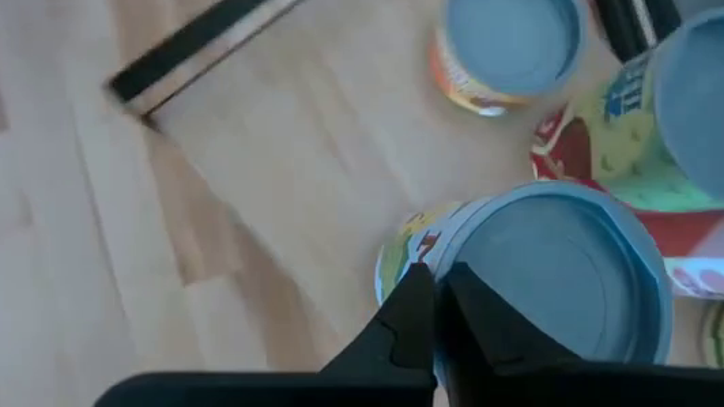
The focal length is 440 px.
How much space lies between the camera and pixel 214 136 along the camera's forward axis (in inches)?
8.00

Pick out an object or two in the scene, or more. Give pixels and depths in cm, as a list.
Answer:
- orange-label can (506, 36): 18.4 cm

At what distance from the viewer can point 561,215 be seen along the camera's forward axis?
4.40 inches

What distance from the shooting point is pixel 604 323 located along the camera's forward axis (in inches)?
4.35

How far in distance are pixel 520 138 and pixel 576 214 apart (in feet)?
0.364

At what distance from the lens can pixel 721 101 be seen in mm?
143

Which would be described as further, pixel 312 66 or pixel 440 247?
pixel 312 66

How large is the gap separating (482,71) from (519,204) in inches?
3.65

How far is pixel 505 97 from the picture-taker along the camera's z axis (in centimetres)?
18.9

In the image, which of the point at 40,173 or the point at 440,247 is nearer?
the point at 440,247

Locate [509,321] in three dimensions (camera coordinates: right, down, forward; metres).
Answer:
(0.025, 0.020, 0.072)

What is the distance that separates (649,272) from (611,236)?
0.013 metres

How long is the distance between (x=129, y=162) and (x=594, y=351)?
0.337 metres

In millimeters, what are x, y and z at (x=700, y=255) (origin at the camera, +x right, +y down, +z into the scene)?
(146, 22, 181)

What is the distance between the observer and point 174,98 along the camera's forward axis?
0.666 feet

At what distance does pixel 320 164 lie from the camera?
206 mm

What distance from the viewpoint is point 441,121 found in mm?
212

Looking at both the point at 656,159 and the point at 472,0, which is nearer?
the point at 656,159
